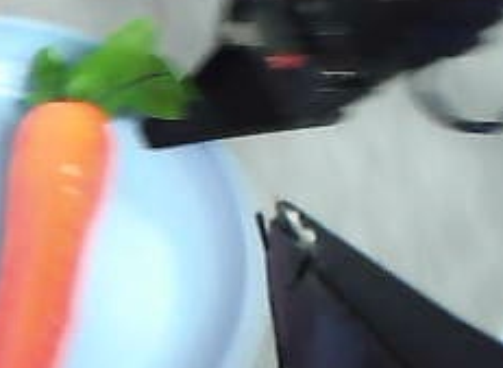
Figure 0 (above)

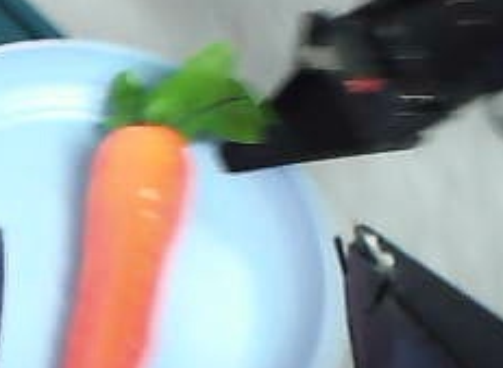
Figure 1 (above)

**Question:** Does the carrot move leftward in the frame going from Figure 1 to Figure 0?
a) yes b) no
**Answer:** a

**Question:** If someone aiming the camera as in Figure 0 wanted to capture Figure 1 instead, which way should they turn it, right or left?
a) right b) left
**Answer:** b

